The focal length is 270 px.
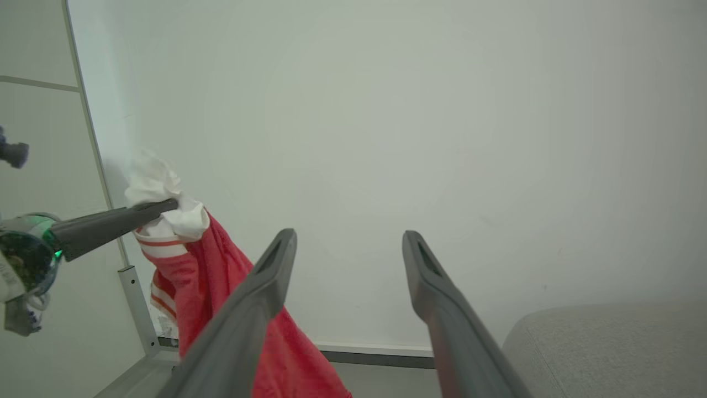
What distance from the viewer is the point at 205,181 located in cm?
81.4

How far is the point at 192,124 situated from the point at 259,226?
0.352 meters

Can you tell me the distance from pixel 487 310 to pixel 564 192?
33.9 cm

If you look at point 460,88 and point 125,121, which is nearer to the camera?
point 460,88

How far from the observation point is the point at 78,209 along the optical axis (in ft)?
2.048

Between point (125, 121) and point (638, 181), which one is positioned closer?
point (638, 181)

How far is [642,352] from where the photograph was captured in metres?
0.303

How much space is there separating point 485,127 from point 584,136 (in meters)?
0.201

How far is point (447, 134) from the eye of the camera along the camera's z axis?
2.033ft

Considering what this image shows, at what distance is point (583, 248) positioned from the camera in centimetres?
60.5

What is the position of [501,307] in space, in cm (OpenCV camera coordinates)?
(38.2, 22.0, 68.7)

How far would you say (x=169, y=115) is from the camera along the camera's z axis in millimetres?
785

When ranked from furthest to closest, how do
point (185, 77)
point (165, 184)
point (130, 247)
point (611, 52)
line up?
point (130, 247) → point (185, 77) → point (611, 52) → point (165, 184)

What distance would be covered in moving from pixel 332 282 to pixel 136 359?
671 millimetres

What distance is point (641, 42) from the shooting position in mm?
486

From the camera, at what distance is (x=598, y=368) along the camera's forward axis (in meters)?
0.307

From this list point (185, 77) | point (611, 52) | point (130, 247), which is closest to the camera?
point (611, 52)

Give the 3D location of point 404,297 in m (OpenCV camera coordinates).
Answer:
(0.143, 0.209, 0.746)

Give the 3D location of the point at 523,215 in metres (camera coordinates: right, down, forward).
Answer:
(0.397, -0.014, 0.621)

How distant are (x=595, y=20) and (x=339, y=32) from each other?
525 mm

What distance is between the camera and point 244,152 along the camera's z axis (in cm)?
75.6

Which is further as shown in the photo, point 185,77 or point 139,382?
point 139,382

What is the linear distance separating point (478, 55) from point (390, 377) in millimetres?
843
